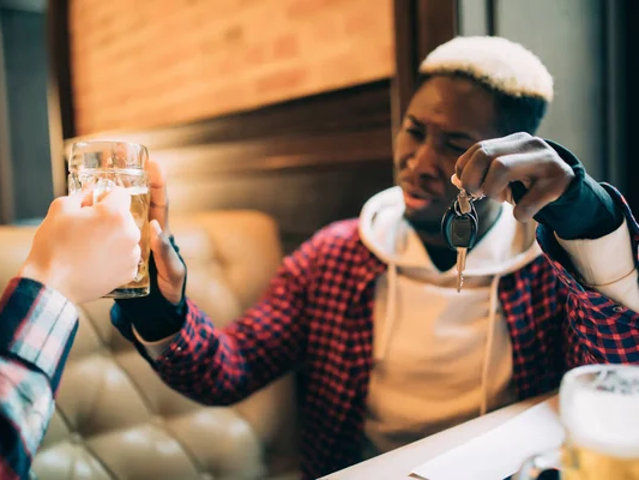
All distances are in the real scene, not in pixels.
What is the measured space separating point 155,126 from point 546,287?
1787 mm

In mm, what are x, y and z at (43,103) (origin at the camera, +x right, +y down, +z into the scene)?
(-1869, -922, 4003)

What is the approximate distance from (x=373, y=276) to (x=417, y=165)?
0.84 ft

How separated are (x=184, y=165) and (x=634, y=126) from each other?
1.48 meters

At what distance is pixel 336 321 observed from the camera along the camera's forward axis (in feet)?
3.99

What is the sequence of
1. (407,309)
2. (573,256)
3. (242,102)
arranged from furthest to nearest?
1. (242,102)
2. (407,309)
3. (573,256)

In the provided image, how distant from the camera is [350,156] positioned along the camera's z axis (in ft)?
5.16

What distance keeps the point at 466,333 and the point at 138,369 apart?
0.67m

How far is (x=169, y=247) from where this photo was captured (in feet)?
3.11

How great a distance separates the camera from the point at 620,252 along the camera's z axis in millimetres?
804

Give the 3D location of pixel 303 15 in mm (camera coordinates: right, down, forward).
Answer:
(-46, -662, 1752)

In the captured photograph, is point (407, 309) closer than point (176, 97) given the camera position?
Yes

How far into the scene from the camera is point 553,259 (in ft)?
2.72

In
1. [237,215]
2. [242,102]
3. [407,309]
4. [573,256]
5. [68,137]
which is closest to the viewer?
[573,256]

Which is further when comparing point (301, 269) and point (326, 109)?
point (326, 109)

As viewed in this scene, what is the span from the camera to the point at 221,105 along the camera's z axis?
2131mm

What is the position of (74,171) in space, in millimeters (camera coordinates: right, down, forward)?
(-324, -91, 783)

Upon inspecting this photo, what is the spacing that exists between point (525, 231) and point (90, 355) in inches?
35.1

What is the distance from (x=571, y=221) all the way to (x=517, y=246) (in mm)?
353

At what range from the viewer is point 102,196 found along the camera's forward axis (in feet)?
2.34

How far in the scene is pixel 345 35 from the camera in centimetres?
163

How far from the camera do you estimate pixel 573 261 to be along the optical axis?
0.82 meters

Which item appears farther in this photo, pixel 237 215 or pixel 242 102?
pixel 242 102
